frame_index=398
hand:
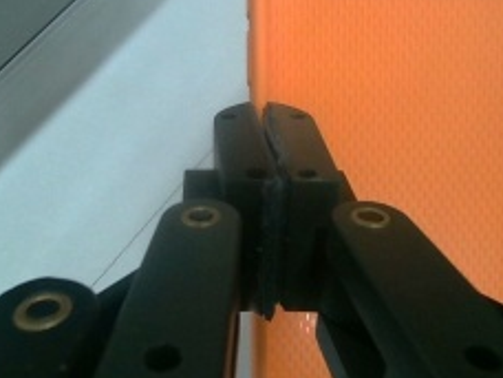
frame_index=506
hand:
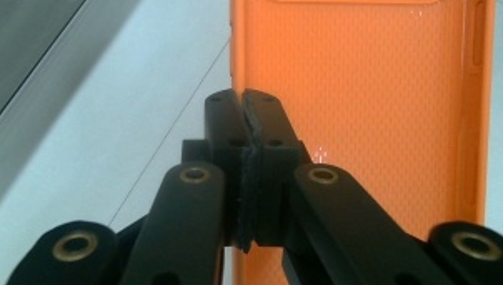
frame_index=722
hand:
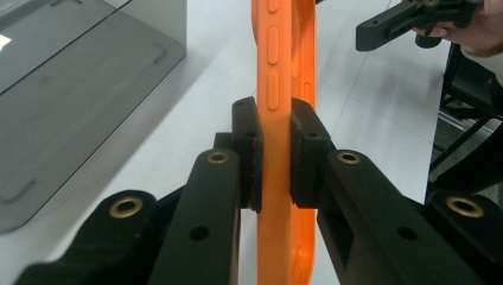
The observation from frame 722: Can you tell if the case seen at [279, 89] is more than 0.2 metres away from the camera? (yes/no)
No.
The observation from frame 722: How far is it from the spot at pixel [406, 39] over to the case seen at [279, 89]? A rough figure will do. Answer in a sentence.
It comes to 0.37 metres.
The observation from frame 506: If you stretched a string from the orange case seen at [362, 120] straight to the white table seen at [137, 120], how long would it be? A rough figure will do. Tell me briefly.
~0.12 metres
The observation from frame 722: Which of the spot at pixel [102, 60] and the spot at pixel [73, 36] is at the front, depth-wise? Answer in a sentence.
The closer one is the spot at pixel [102, 60].
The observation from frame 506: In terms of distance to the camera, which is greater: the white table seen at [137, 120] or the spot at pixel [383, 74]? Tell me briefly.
Looks like the white table seen at [137, 120].
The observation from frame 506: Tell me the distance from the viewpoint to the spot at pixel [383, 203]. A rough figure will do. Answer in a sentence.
It's 0.11 metres away.
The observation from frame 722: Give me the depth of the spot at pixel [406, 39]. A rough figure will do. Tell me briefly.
About 0.37 metres.
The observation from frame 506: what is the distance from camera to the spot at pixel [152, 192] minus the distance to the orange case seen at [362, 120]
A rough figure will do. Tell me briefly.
0.07 metres behind.
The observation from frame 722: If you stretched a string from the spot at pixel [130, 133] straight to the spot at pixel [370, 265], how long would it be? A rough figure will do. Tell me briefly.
0.21 metres or so.
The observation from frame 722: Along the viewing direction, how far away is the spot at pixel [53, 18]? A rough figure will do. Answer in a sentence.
It's about 0.26 metres away.
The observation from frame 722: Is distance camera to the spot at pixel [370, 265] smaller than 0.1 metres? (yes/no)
Yes.
